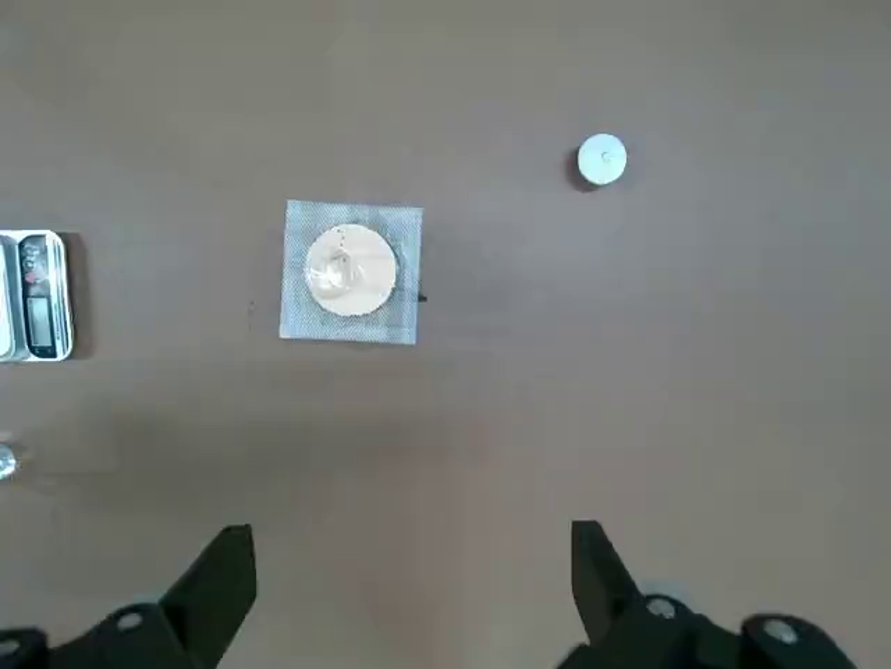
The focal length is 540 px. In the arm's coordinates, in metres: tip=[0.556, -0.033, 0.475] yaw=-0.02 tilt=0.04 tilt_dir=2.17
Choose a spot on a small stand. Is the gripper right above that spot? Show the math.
Small stand: at (352, 269)
Going straight down, the gripper lands at: (452, 351)
Error right in the picture: about -0.087 m
Error up in the picture: about 0.089 m
Picture right, in the arm's axes = (cos(yaw), sin(yaw)) = (cos(-0.02), sin(-0.02)) = (1.000, -0.020)
Picture up, in the arm's axes = (-sin(yaw), cos(yaw)) = (0.020, 1.000)
Move = error right * picture right + error up * picture up = -0.087 * (1.000, -0.020) + 0.089 * (0.020, 1.000) = (-0.085, 0.091) m
Goal = tip + move = (0.556, -0.033) + (-0.085, 0.091) = (0.471, 0.058) m
Length of the move = sqrt((-0.085)^2 + 0.091^2) = 0.125 m
Lined up (within 0.02 m)? 0.125 >= 0.02, so no
